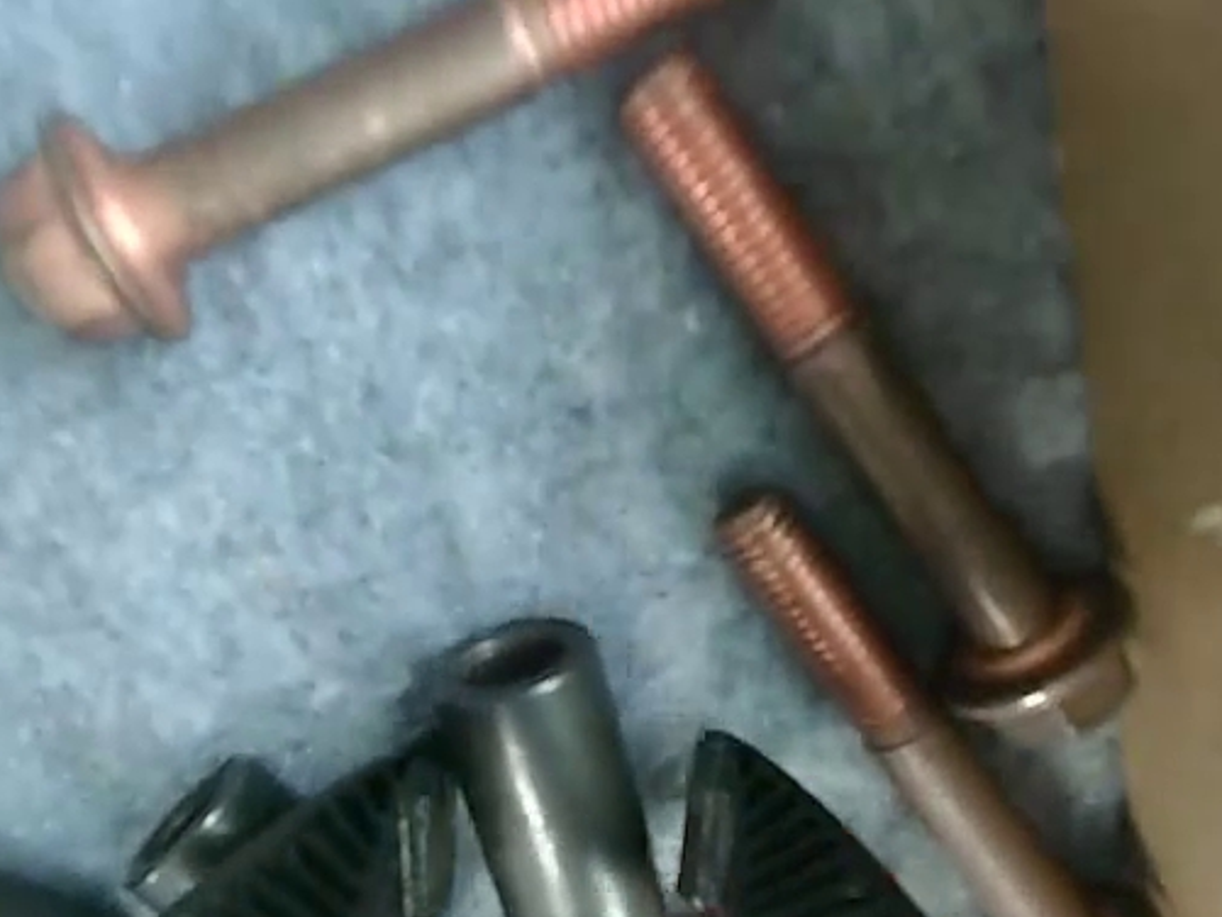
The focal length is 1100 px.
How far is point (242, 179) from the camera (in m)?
0.092
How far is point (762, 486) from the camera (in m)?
0.114
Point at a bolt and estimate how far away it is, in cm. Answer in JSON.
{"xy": [1037, 671], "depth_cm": 10.8}
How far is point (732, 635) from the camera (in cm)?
11.9
